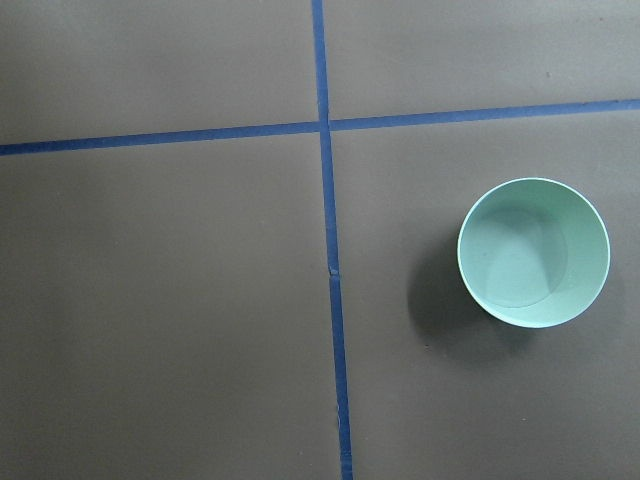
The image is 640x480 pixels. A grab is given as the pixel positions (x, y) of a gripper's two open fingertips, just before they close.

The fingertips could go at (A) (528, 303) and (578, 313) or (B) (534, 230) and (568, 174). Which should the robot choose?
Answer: B

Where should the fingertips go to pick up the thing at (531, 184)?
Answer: [[534, 233], [581, 180]]

